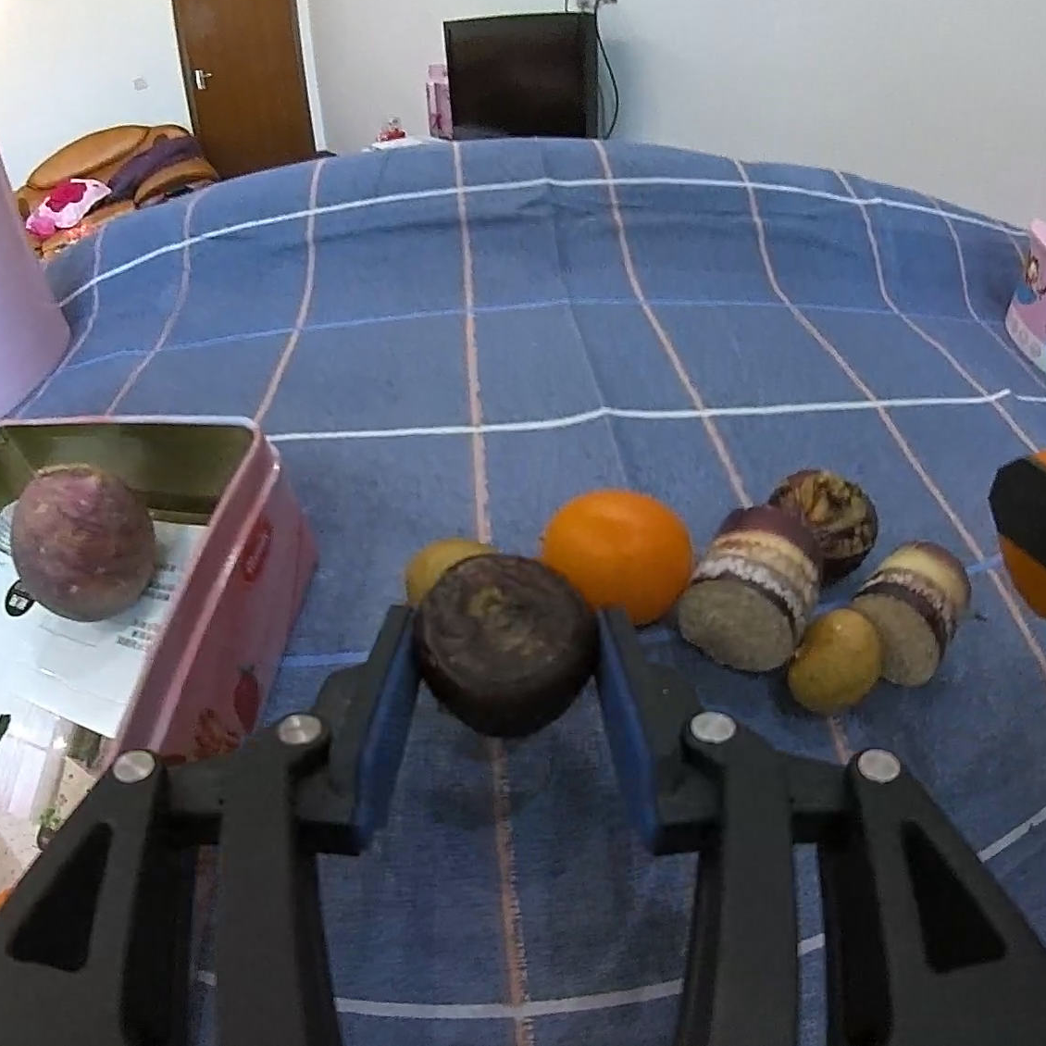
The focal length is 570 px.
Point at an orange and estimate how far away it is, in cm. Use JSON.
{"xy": [622, 545], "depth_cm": 13.5}
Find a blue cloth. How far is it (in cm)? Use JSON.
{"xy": [678, 328], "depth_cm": 25.6}
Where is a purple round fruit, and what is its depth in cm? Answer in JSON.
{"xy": [82, 532], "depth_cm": 12.3}
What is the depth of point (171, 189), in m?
2.350
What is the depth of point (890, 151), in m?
0.776
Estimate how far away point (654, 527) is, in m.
0.138
